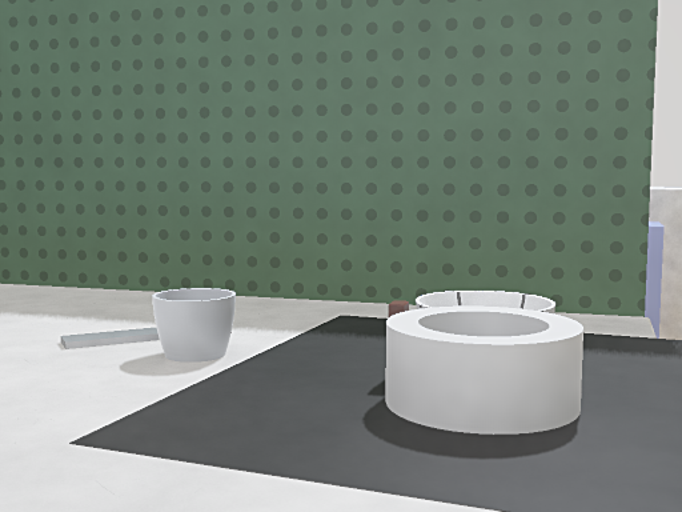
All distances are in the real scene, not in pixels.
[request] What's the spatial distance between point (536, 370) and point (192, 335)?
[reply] 25.6 centimetres.
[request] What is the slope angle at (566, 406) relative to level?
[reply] 90°.
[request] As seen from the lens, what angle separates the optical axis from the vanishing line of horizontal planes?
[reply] 7°.
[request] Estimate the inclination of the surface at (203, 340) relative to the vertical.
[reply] 13°.
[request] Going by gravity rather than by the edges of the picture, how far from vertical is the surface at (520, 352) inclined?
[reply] 0°.
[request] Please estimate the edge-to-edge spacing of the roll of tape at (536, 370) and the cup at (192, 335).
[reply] 14.1 centimetres.
